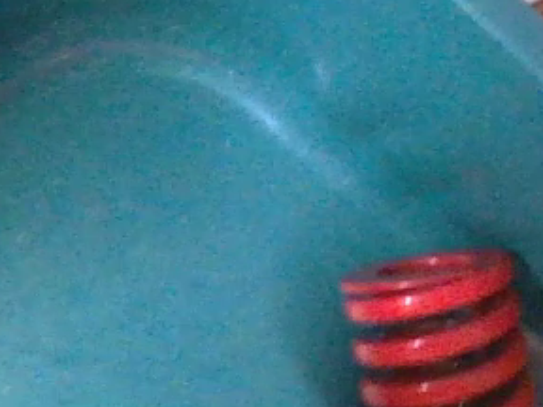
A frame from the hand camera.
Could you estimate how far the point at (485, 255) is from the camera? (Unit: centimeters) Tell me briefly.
About 12.3cm from the camera.
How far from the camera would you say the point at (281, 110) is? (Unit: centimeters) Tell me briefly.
Maybe 13.3cm.
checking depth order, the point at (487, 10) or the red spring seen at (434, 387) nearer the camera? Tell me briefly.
Should be the point at (487, 10).
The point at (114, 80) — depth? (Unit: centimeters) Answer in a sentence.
Its depth is about 12.9cm.
